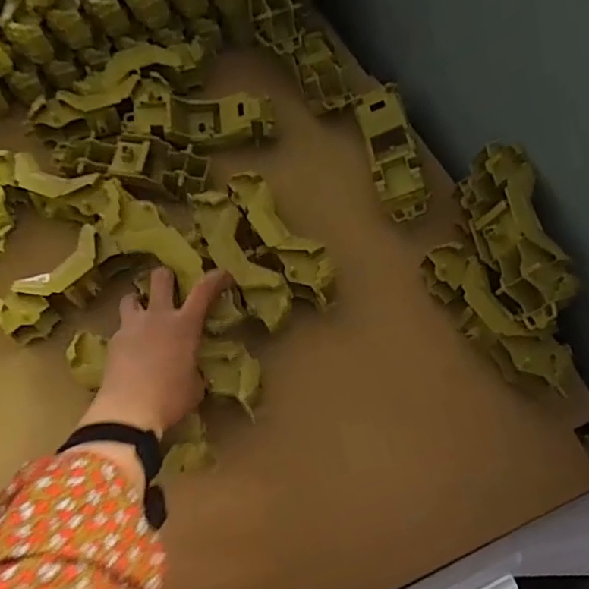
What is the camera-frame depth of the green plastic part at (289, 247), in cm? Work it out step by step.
Opposite edges: (238, 174), (326, 304)
Actual size parallel to the image plane ≈ 15.9 cm
Size in the image = √((326 - 238)² + (304 - 174)²) = 157 px
Focal length ≈ 580 px
Depth = focal length × actual size / size in the image = 580 × 15.9 / 157 = 58.7 cm
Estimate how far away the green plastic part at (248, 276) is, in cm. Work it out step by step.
Opposite edges: (195, 193), (280, 321)
Actual size parallel to the image plane ≈ 14.9 cm
Size in the image = √((280 - 195)² + (321 - 193)²) = 154 px
Depth = focal length × actual size / size in the image = 580 × 14.9 / 154 = 56.1 cm
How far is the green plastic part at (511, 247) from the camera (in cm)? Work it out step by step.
Opposite edges: (480, 152), (550, 325)
Actual size parallel to the image plane ≈ 16.9 cm
Size in the image = √((550 - 480)² + (325 - 152)²) = 187 px
Depth = focal length × actual size / size in the image = 580 × 16.9 / 187 = 52.4 cm
